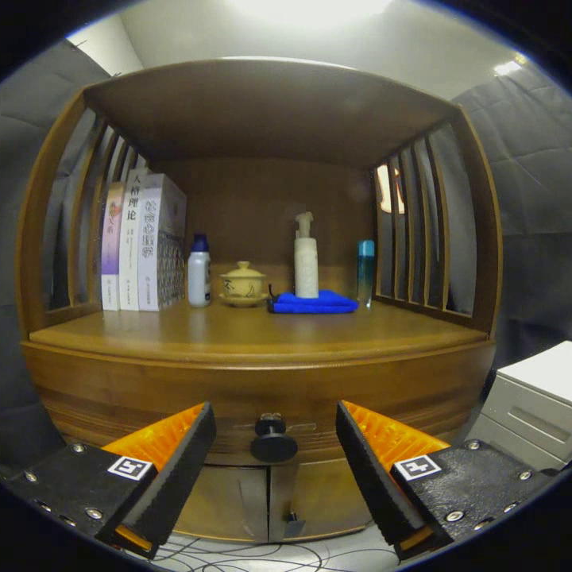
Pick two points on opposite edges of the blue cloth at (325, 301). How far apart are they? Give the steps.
Real span ≈ 12.9 cm
Edge pixels: (273, 301), (357, 301)
Span in pixels = 357 - 273 = 84 px
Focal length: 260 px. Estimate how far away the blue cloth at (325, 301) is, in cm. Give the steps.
Distance from the camera = focal length * real span / span in pixels = 260 * 12.9 / 84 = 39.9 cm
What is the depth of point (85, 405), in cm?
18.7
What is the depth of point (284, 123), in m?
0.346
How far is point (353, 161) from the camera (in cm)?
49.3
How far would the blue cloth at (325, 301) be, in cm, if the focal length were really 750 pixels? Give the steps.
Distance from the camera = focal length * real span / span in pixels = 750 * 12.9 / 84 = 115.2 cm
